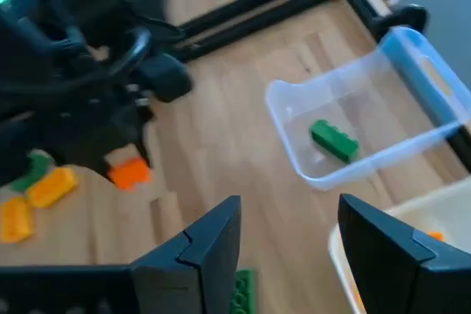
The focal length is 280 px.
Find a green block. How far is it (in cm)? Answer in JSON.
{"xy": [333, 139], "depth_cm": 35.3}
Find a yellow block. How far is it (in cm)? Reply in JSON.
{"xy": [15, 212], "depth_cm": 43.1}
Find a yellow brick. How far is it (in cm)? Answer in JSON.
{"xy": [56, 184], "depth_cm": 43.6}
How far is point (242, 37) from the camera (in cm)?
49.1
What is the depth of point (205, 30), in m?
0.51
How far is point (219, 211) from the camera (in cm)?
9.0
